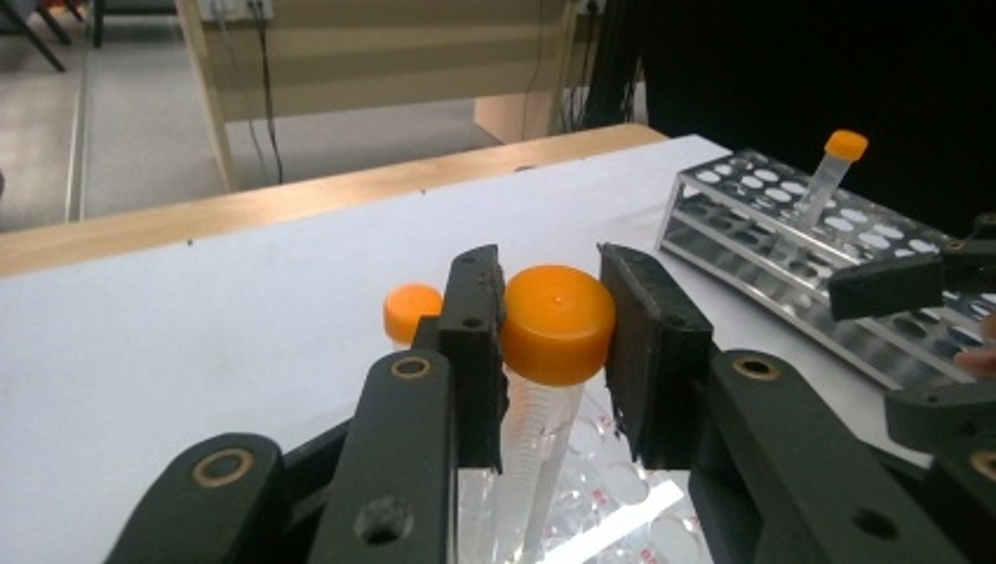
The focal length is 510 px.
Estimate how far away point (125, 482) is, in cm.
23.7
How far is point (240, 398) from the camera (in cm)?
28.1
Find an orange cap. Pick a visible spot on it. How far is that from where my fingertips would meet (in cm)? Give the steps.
Where the fingertips would meet: pixel (543, 291), depth ≈ 11.2 cm
Orange cap: pixel (557, 325), depth ≈ 8.9 cm
Forward = object depth − fingertip depth = 8.9 − 11.2 = -2.3 cm
Right of the fingertips ≈ 0.1 cm
Down from the fingertips ≈ 0.6 cm
Straight-line distance = √(forward² + right² + down²) = √((-2.3)² + 0.1² + 0.6²) = 2.4 cm
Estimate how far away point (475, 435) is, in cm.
8.2
